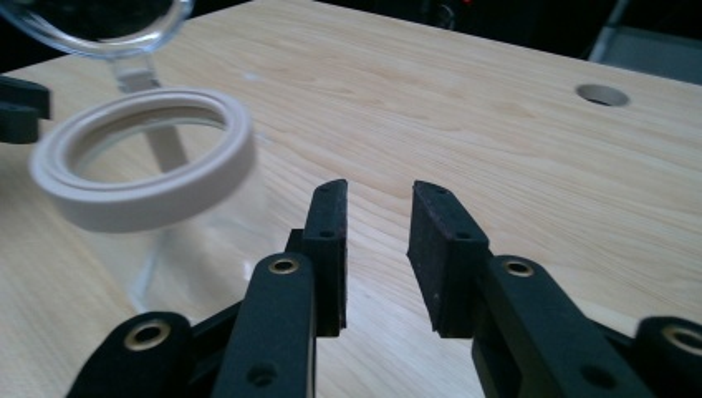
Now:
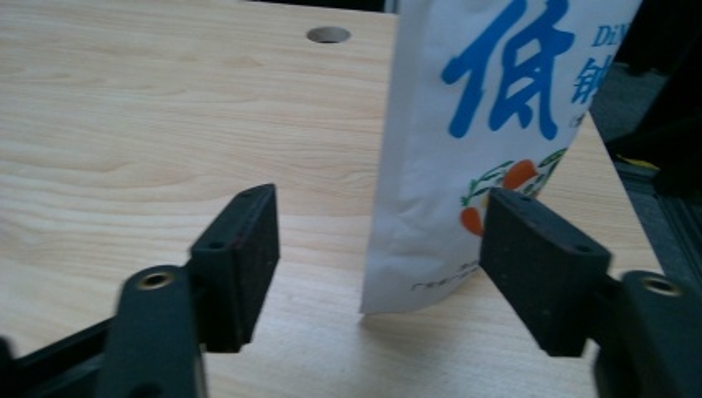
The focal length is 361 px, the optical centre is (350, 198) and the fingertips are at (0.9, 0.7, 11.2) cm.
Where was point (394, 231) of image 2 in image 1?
out of view
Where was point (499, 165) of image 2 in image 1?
out of view
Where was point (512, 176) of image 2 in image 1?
out of view
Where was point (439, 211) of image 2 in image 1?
out of view
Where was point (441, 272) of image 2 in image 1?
out of view
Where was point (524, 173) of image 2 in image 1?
out of view
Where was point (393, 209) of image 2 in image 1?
out of view
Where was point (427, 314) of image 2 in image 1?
out of view
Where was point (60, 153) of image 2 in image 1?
[358, 168]
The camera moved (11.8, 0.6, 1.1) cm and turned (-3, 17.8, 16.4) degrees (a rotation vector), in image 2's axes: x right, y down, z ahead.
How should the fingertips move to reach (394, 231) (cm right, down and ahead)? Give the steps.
In image 1: out of view, so can't triangulate
Depth ≈ 12.8 cm
Right of the camera = (x - centre x) · depth / focal length = (394 - 350) · 12.8 / 361 = 1.6 cm
Down from the camera = (y - centre y) · depth / focal length = (231 - 198) · 12.8 / 361 = 1.2 cm
From the fingertips = (right, down, depth) - fingertips = (1.6, 1.2, 12.8) - (0.9, 0.7, 11.2) = (0.7, 0.5, 1.6) cm
Is that point where the fingertips would close? maybe
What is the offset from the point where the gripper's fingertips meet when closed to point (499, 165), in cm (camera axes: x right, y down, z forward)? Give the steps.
In image 1: out of view, so can't triangulate
Depth ≈ 12.5 cm
Right of the camera = (x - centre x) · depth / focal length = (499 - 350) · 12.5 / 361 = 5.2 cm
Down from the camera = (y - centre y) · depth / focal length = (165 - 198) · 12.5 / 361 = -1.1 cm
From the fingertips = (right, down, depth) - fingertips = (5.2, -1.1, 12.5) - (0.9, 0.7, 11.2) = (4.3, -1.8, 1.3) cm
Is that point where the fingertips would close? no
